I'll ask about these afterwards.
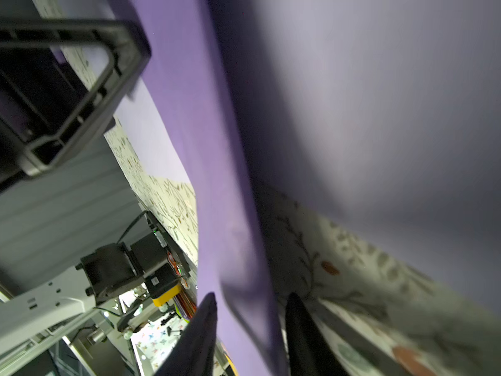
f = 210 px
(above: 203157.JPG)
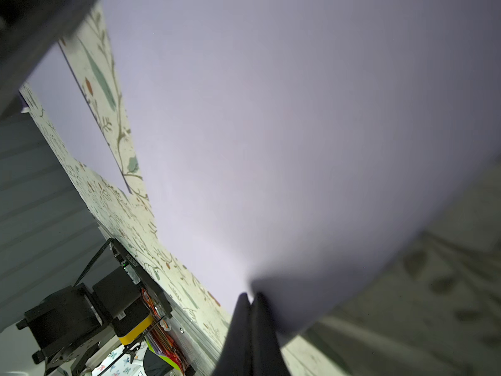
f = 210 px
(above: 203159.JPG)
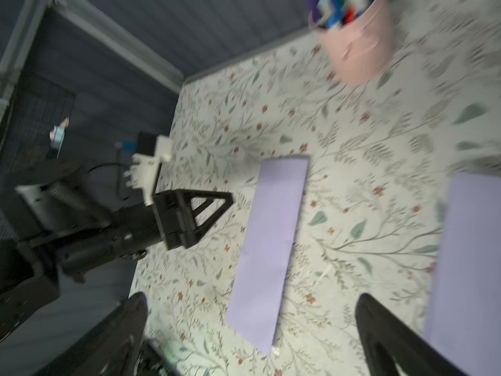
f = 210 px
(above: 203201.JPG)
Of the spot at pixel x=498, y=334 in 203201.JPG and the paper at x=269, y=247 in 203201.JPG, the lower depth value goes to the spot at pixel x=498, y=334 in 203201.JPG.
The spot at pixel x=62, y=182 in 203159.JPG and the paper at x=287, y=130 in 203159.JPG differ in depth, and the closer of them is the paper at x=287, y=130 in 203159.JPG.
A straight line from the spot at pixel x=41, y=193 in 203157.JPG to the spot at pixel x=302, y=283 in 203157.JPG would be 723mm long.
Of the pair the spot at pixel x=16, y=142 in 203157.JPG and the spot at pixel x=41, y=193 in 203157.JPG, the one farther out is the spot at pixel x=41, y=193 in 203157.JPG.
